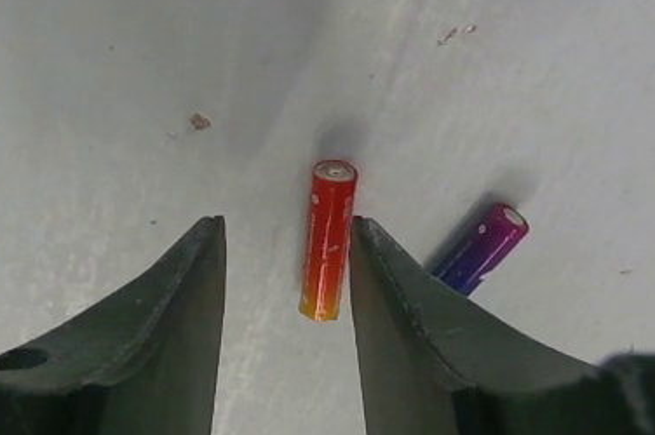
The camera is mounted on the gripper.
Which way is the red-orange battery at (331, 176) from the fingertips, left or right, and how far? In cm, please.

Right by 1.0cm

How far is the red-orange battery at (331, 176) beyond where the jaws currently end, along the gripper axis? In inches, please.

0.5in

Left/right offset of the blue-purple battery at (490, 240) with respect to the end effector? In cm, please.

Right by 4.9cm

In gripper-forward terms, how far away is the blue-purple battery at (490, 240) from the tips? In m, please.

0.005m

